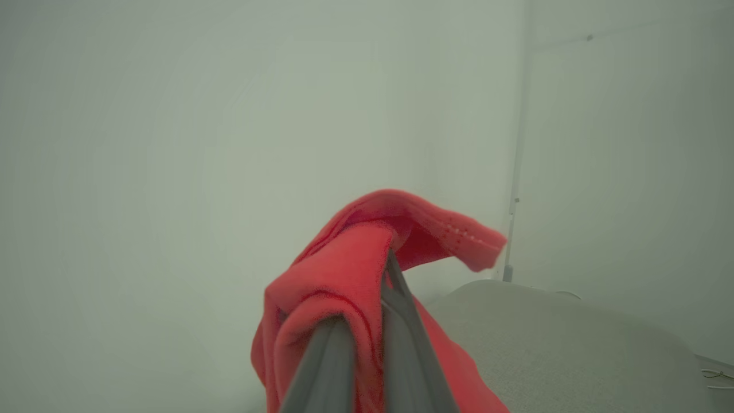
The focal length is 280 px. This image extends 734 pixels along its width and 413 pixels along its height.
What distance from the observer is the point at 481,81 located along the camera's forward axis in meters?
0.70

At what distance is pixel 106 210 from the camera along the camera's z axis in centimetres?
31.1

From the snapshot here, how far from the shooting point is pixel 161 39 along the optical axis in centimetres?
30.9

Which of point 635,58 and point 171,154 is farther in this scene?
point 635,58

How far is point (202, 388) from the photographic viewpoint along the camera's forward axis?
42.3cm

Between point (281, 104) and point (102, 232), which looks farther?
point (281, 104)

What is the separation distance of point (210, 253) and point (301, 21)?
0.35 m

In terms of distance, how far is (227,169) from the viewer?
0.38m

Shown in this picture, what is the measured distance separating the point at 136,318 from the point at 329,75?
43.1 cm

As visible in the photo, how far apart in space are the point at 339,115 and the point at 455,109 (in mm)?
328

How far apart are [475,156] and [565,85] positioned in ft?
0.98

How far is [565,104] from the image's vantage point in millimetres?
738

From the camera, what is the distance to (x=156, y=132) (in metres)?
0.32

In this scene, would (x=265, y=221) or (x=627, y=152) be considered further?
(x=627, y=152)

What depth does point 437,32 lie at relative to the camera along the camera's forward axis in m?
0.58

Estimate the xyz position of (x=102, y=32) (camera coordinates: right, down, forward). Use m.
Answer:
(-0.272, -0.202, 0.278)

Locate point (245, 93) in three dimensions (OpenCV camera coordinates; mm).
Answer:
(-158, -177, 372)
